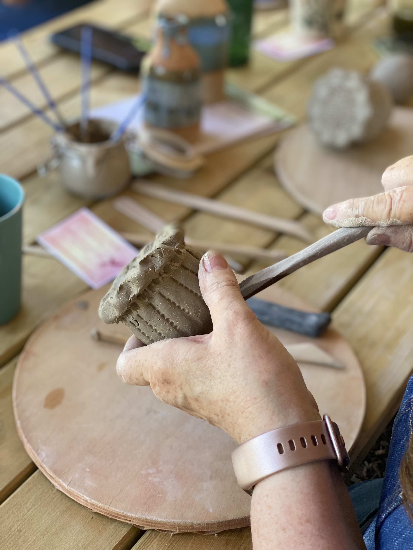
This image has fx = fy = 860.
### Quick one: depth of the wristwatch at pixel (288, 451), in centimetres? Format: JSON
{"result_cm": 51.1}

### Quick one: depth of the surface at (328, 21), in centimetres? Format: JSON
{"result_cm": 120.2}

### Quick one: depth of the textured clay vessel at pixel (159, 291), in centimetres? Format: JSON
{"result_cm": 56.2}

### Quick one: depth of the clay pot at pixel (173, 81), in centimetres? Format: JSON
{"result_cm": 88.8}

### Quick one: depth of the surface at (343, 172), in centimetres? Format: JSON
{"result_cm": 89.6}

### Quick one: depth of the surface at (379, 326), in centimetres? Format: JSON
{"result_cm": 72.0}

